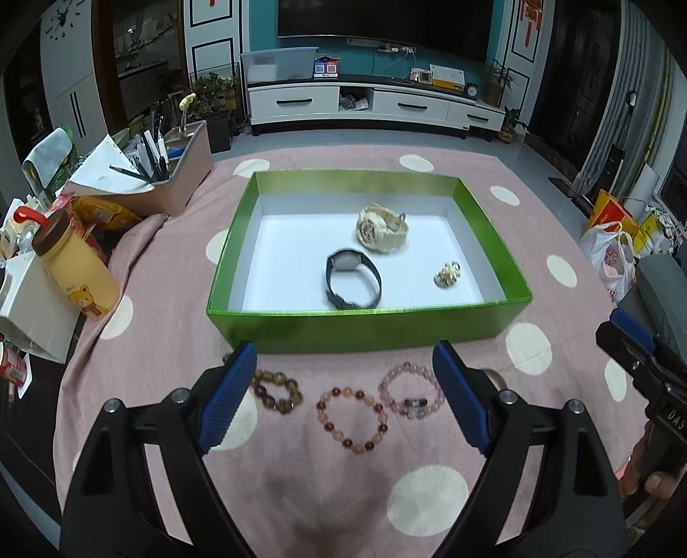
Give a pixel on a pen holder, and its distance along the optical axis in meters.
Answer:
(167, 179), 0.326 meters

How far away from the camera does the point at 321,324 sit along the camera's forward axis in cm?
18.8

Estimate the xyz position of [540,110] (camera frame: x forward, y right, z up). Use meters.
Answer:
(1.801, 2.093, 1.715)

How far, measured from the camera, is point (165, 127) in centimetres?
35.4

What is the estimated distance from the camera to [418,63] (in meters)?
1.540

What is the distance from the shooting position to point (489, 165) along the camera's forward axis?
0.534m

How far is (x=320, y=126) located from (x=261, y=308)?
1.767 m

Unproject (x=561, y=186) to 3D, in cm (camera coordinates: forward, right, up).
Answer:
(154.4, 180.6, 70.6)

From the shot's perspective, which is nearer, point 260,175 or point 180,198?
point 260,175

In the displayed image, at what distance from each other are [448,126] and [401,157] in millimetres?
1706

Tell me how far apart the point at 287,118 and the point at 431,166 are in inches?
57.00

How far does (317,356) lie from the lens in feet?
0.762

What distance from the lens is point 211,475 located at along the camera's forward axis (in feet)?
0.490

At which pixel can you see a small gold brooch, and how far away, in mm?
(447, 274), 280 mm

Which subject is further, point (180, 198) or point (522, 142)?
point (522, 142)

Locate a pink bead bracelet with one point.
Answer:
(410, 395)

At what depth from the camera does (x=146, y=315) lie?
0.241 meters

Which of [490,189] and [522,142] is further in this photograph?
[522,142]

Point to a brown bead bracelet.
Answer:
[275,390]

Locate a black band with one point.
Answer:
(354, 279)

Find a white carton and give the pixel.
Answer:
(29, 317)

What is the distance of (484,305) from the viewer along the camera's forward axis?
0.618 feet

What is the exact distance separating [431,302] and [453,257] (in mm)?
83
